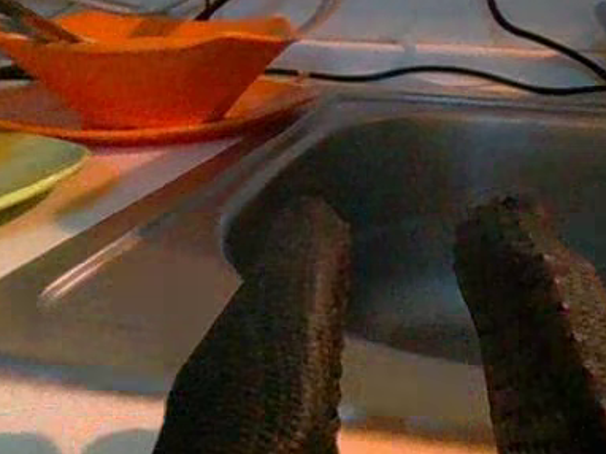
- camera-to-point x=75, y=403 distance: 15.1cm
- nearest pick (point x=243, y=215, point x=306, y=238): point x=306, y=238
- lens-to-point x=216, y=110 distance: 38.1cm
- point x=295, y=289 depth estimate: 7.7cm
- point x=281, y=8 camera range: 57.3cm
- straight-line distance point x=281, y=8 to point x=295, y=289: 53.8cm
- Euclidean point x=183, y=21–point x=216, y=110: 13.0cm
